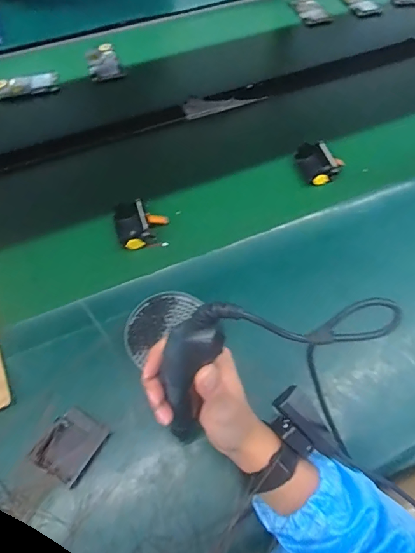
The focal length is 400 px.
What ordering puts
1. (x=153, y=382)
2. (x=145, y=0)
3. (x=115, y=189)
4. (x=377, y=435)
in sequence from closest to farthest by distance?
(x=153, y=382)
(x=377, y=435)
(x=115, y=189)
(x=145, y=0)

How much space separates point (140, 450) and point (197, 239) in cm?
31.4

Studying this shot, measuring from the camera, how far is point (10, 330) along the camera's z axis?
1.753 ft

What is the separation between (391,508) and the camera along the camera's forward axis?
1.282ft

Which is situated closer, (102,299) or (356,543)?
(356,543)

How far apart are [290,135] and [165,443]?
23.93 inches

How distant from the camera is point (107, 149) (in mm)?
705

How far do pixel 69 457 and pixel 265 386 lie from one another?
237mm

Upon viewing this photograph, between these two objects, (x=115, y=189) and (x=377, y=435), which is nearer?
(x=377, y=435)

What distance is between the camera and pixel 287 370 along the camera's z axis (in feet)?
1.550

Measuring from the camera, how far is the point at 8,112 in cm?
76.7

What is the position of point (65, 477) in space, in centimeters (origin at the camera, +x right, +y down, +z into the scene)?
(-15.4, 21.9, 43.1)

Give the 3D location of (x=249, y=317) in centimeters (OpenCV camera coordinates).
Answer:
(2.9, 2.8, 27.4)

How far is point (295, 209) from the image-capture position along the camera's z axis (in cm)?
64.3

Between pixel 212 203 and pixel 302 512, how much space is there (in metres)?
0.430

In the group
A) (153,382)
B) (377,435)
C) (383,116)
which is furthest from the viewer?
(383,116)

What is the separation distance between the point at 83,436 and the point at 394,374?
39.1cm

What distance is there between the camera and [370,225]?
1.964 feet

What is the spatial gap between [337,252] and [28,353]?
445 mm

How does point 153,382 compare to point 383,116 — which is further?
point 383,116

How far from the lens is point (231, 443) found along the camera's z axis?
0.354 m

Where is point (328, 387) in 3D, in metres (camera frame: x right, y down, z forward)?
(0.152, 0.140, 0.498)

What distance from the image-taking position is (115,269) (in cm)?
59.8
